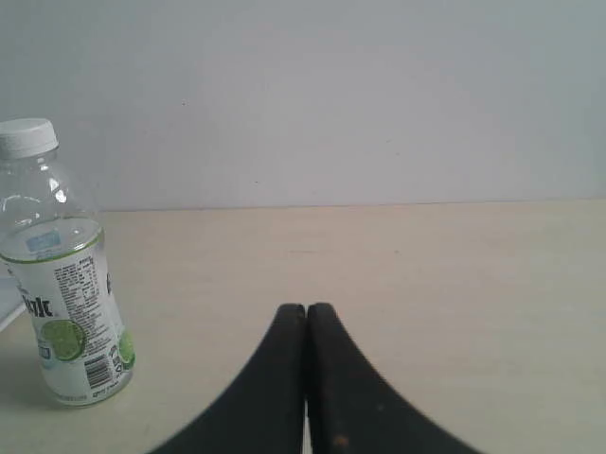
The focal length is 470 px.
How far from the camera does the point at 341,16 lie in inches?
23.20

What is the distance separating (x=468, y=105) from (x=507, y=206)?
0.518ft

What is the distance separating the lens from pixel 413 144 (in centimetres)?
66.3

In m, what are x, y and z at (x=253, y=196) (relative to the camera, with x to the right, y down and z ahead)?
(-0.074, -0.019, 0.714)

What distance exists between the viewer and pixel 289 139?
2.193 ft

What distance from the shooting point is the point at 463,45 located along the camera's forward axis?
0.598 m

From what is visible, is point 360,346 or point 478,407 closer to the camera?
point 478,407

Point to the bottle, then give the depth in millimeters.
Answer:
[65, 304], 324 millimeters

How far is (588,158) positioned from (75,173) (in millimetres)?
745

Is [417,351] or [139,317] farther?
[139,317]

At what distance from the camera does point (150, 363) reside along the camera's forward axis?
1.372ft

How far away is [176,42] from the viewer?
0.613 metres

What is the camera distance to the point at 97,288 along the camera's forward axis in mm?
336

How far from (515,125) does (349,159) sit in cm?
22.9

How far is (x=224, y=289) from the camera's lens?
51.8 centimetres

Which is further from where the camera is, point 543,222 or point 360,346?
point 543,222

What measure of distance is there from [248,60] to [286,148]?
13.1 centimetres

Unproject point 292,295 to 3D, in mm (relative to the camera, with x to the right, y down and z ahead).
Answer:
(-10, 94, 501)
